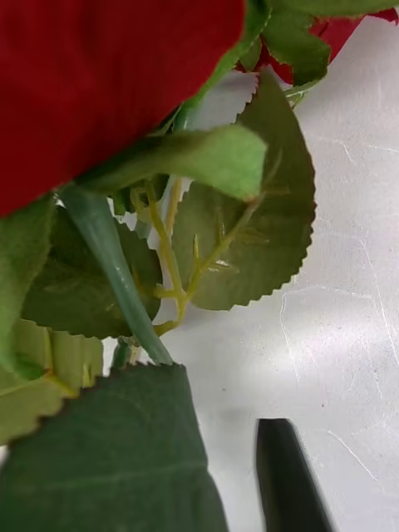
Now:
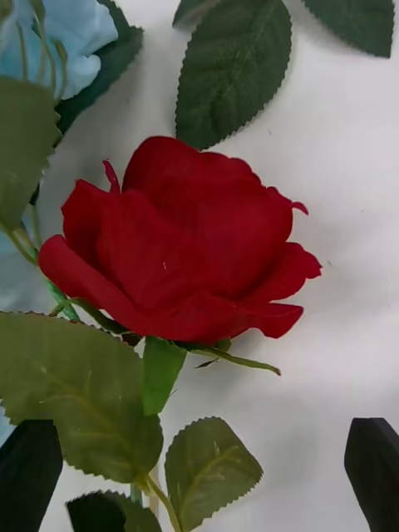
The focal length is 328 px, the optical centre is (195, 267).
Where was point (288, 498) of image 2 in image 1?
[347, 303]
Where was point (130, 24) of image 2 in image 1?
out of view
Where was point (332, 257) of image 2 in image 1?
out of view
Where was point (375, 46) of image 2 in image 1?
out of view
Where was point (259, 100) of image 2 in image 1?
out of view
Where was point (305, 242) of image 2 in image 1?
out of view
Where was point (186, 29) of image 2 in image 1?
out of view
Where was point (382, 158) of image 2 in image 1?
out of view
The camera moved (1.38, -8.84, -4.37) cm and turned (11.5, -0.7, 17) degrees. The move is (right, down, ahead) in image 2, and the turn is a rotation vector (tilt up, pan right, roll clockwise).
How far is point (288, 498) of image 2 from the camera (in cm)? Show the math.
Same point in image 1: (347, 303)
Lens distortion: too large to triangulate
Estimated depth ≈ 14.8 cm
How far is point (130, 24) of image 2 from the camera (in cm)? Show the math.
Same point in image 1: out of view, so can't triangulate
Estimated depth ≈ 15.7 cm
